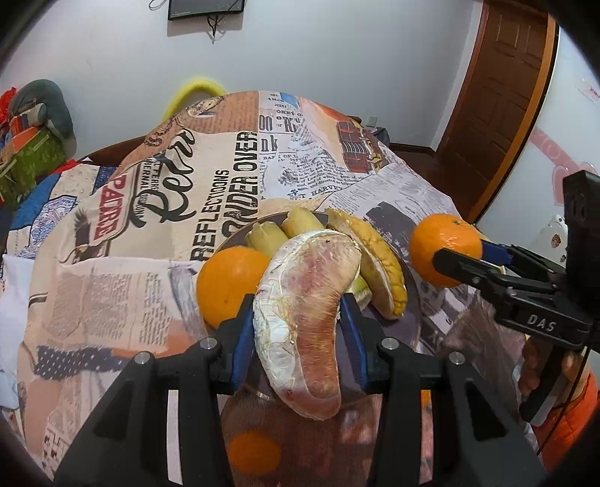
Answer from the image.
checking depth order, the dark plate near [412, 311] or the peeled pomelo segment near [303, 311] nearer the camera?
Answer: the peeled pomelo segment
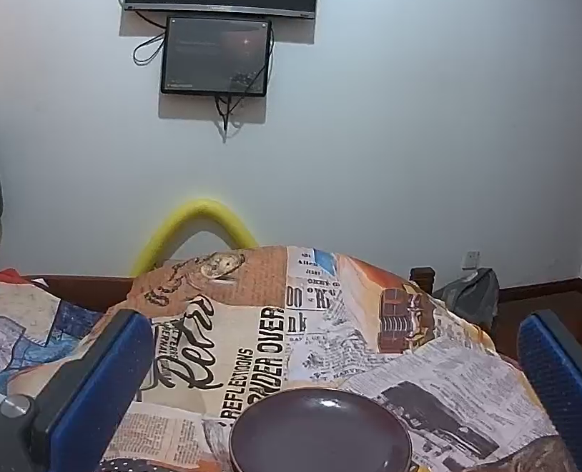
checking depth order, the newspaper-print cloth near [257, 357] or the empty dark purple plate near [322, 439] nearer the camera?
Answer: the empty dark purple plate
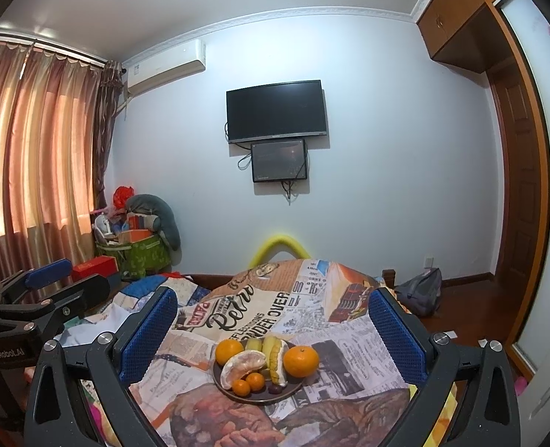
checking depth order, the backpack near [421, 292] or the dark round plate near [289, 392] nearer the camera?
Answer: the dark round plate
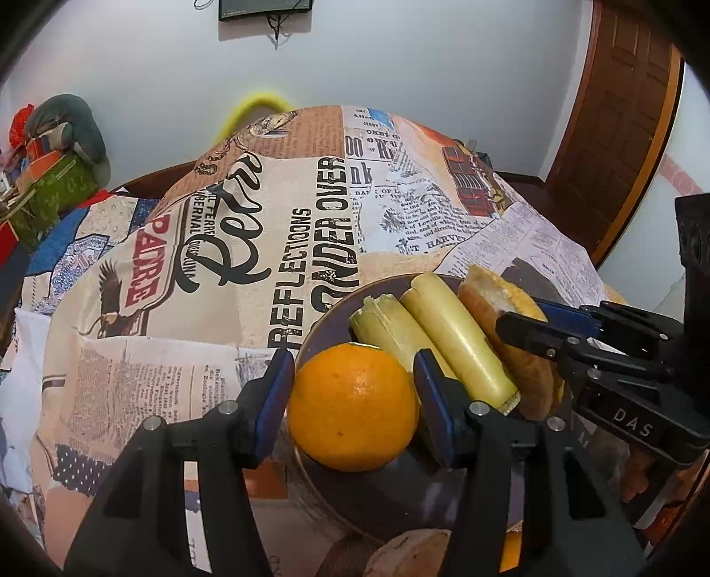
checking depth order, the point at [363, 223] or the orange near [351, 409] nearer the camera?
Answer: the orange near [351, 409]
